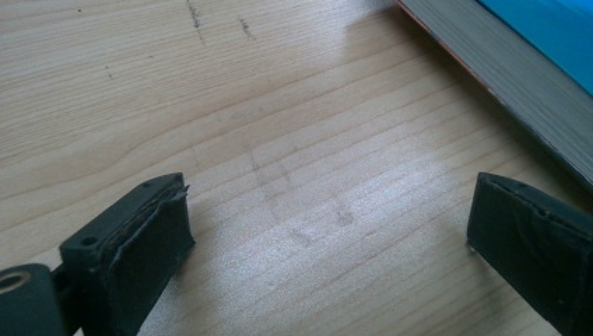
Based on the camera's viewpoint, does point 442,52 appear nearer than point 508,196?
No

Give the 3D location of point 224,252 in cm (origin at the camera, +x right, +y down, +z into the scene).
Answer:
(-2.3, 2.7, 9.7)

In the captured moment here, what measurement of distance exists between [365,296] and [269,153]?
5.8 cm

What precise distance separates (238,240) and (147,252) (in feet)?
0.116

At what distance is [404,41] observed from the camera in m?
0.141

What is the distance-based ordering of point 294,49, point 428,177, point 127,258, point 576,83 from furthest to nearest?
point 294,49, point 428,177, point 576,83, point 127,258

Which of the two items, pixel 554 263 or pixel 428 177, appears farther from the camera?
pixel 428 177

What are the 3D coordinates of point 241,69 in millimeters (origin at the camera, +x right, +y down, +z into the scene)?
(-24, -43, 132)

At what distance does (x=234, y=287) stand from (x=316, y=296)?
2.5 cm

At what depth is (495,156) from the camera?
114mm

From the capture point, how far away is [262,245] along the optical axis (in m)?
0.098

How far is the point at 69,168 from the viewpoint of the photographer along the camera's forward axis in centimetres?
11.0

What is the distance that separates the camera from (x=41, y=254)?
0.097m

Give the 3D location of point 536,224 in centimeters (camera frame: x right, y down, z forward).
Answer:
(5.3, 1.3, 6.7)

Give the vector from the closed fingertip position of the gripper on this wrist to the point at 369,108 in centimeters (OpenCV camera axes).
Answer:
(2.0, -3.2, 1.0)

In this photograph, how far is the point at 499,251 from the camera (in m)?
0.077

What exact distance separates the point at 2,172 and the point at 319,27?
141 mm

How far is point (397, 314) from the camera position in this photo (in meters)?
0.090

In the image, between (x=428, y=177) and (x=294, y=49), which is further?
(x=294, y=49)

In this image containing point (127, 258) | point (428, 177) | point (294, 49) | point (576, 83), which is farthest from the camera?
point (294, 49)

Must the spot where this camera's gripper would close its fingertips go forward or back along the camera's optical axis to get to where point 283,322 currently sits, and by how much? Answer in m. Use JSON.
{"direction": "back", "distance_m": 0.025}

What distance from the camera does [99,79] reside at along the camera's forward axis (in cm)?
12.9

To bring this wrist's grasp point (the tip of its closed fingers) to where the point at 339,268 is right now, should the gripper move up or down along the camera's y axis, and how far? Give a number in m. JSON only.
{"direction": "down", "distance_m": 0.024}

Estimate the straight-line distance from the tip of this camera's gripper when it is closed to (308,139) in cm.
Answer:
1.9

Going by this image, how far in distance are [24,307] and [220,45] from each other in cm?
12.0

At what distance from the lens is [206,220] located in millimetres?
102

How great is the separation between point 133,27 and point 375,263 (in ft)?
0.492
